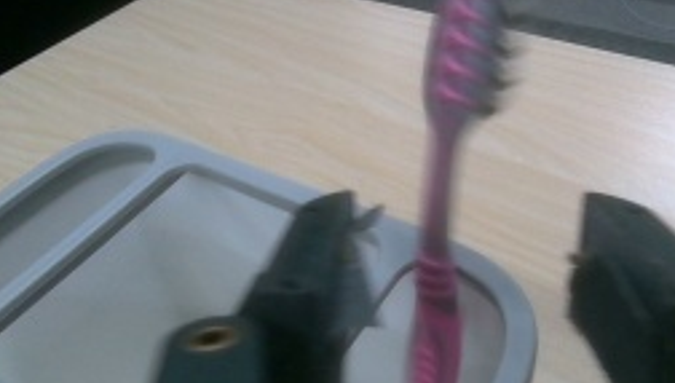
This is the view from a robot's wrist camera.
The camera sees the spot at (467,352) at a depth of 12.1 centimetres.
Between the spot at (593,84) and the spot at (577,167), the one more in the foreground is the spot at (577,167).
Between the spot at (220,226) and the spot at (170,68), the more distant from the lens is the spot at (170,68).
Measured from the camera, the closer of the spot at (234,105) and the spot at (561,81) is the spot at (561,81).
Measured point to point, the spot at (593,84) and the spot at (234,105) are 22.7 centimetres apart.
